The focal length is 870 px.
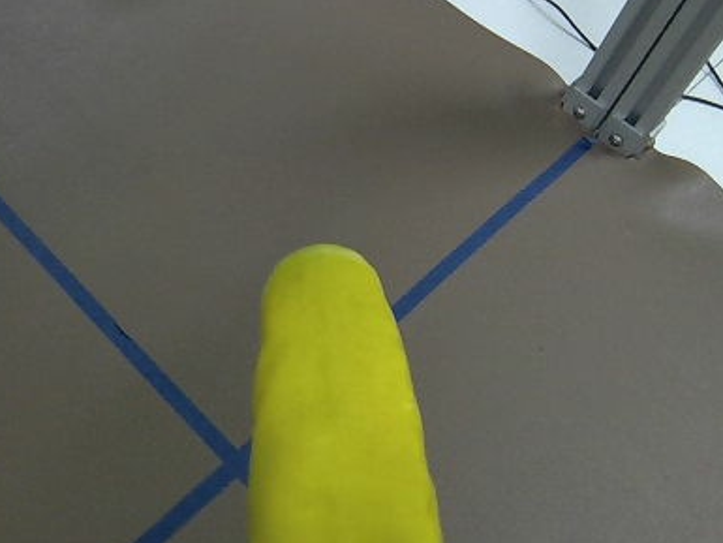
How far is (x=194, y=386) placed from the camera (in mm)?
465

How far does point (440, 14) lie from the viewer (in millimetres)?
695

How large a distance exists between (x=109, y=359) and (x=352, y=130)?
0.239m

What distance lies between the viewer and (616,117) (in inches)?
24.83

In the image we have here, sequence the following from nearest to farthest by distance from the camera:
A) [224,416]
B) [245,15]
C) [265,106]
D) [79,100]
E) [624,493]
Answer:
[224,416]
[624,493]
[79,100]
[265,106]
[245,15]

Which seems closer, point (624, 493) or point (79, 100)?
point (624, 493)

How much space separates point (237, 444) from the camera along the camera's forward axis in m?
0.454

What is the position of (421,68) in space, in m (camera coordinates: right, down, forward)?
(0.045, -0.153, 0.651)

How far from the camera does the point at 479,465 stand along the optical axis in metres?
0.483

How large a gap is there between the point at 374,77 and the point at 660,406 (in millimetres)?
292

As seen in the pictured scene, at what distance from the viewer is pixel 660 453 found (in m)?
0.516

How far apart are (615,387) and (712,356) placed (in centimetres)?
7.7

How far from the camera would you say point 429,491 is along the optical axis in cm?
16.1

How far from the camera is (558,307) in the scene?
55.6 centimetres

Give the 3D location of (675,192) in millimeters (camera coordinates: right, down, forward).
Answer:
(222, -57, 640)

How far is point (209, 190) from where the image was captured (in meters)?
0.540

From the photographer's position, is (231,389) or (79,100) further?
(79,100)

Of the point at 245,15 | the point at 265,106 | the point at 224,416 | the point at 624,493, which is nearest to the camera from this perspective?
the point at 224,416

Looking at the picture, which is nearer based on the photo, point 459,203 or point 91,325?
point 91,325

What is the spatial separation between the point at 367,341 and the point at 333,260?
0.028m

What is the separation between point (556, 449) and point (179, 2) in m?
0.407

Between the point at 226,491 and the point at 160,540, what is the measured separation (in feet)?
0.131

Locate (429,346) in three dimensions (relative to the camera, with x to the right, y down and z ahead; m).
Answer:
(0.039, 0.043, 0.516)
